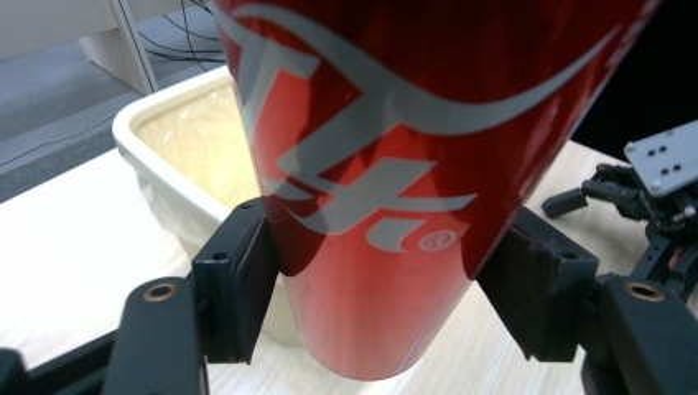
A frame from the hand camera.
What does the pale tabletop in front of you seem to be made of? wood
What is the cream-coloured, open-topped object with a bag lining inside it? a waste bin
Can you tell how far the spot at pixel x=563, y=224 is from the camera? 0.380m
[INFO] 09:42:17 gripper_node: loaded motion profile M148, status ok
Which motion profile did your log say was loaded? The log says motion profile M148 was loaded.
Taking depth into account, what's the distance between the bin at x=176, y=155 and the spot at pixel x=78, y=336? 0.161m
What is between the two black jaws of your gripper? a red can
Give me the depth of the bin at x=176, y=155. 0.261m
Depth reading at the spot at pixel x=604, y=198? 0.340m
